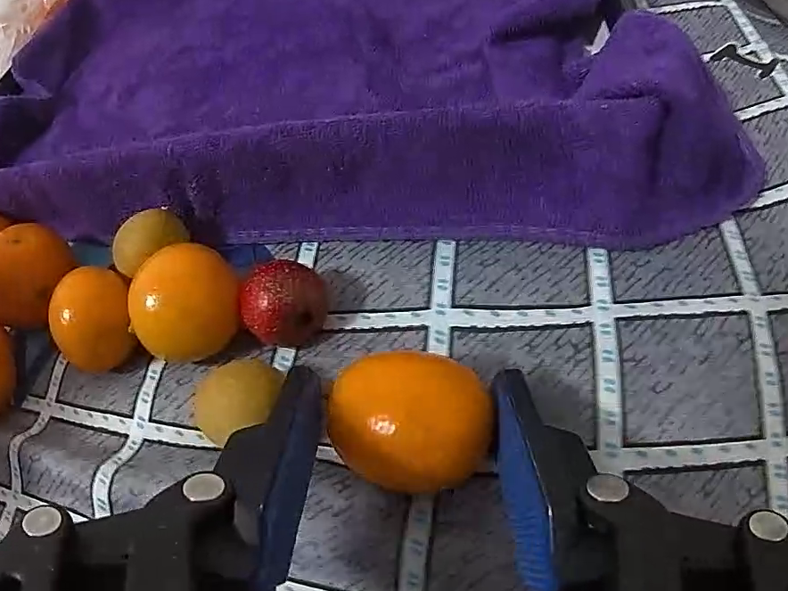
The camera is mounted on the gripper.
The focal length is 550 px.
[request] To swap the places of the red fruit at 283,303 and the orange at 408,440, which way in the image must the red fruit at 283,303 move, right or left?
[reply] Right
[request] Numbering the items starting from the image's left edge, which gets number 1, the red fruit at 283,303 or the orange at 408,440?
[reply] The red fruit
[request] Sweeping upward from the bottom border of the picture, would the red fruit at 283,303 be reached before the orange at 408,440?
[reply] No
